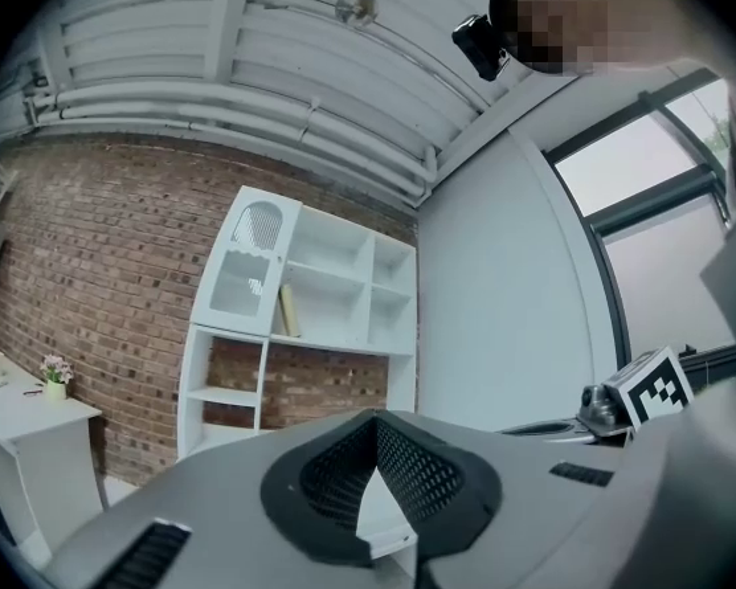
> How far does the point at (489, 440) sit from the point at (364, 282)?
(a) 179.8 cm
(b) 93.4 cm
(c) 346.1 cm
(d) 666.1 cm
b
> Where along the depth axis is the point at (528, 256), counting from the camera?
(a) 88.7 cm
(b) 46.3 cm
a
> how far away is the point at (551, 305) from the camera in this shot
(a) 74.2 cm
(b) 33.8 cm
a
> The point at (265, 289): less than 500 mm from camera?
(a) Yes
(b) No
b
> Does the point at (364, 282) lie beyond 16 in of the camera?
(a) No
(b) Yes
b
